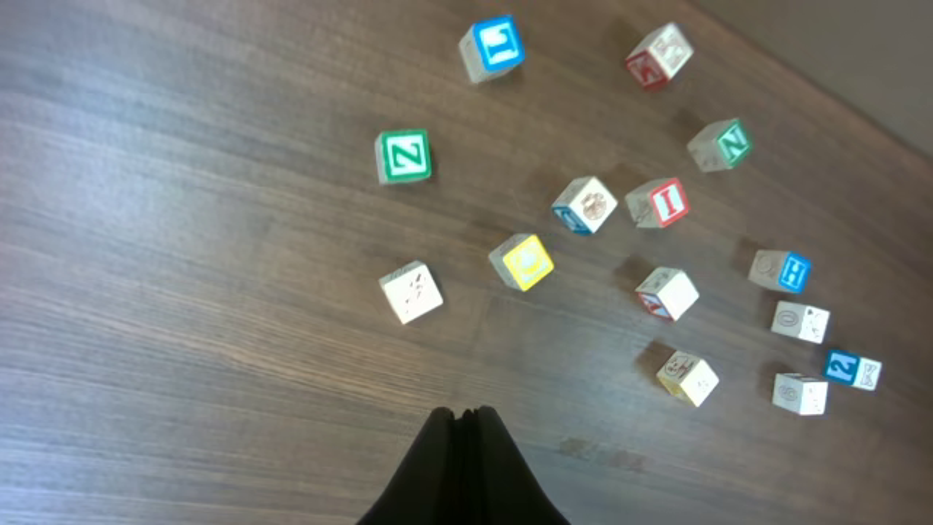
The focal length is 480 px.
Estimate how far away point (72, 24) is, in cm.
26.7
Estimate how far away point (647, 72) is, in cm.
36.1
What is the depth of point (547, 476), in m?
0.38
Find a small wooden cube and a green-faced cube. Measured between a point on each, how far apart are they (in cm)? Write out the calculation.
Small wooden cube: pixel (585, 204), depth ~ 34.0 cm
Green-faced cube: pixel (403, 148), depth ~ 29.8 cm
Gap in the image plane ~ 12.9 cm
Depth gap = 34.0 - 29.8 = 4.2 cm
Total distance = sqrt(gap in the image plane**2 + depth gap**2) = sqrt(12.9**2 + 4.2**2) = 13.6 cm
